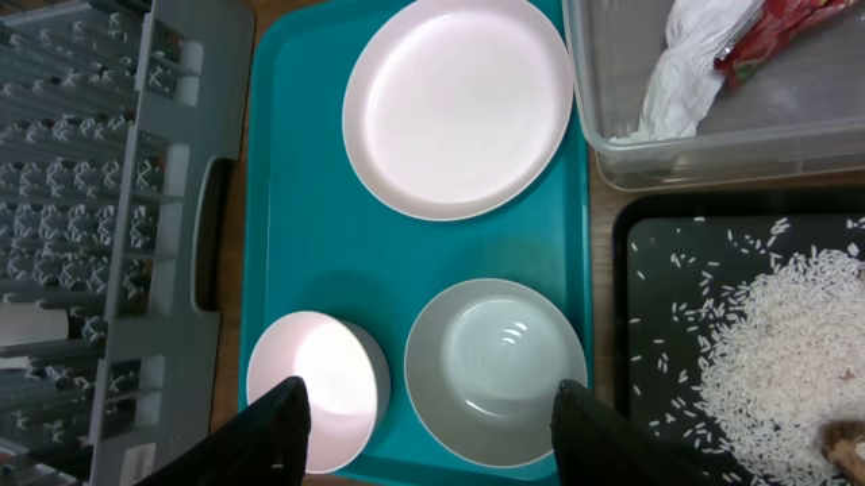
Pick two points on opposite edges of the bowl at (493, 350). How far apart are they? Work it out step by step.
True span ≈ 12.2 cm
Edges: (450, 452), (531, 290)
Span in pixels = √((531 − 450)² + (452 − 290)²) = 181 px
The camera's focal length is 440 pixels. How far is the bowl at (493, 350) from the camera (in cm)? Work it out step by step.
Distance from the camera = focal length × true span ÷ span in pixels = 440 × 12.2 ÷ 181 = 29.7 cm
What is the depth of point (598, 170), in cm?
30.8
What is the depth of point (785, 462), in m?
0.258
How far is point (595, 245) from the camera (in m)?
0.307
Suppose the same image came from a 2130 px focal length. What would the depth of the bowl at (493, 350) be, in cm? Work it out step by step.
Distance from the camera = focal length × true span ÷ span in pixels = 2130 × 12.2 ÷ 181 = 143.6 cm
